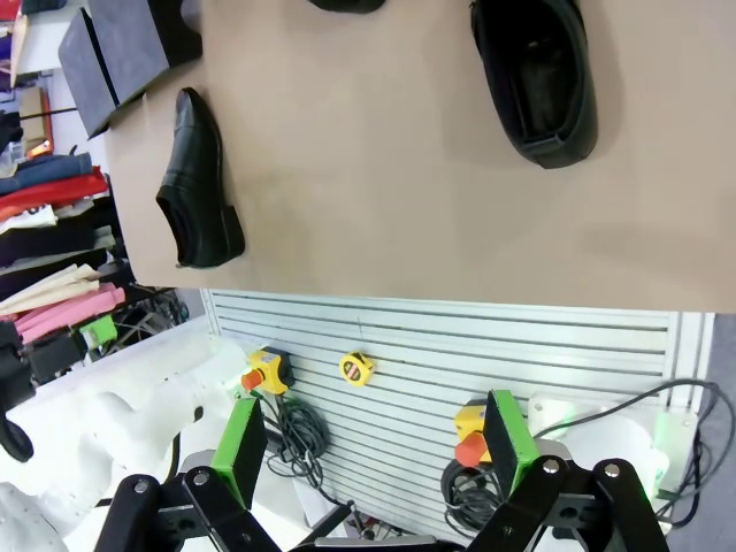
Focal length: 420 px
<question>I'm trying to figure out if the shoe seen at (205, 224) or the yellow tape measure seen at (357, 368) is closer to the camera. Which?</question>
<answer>That's the shoe.</answer>
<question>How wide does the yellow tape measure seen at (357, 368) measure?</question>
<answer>Around 5.7 centimetres across.</answer>
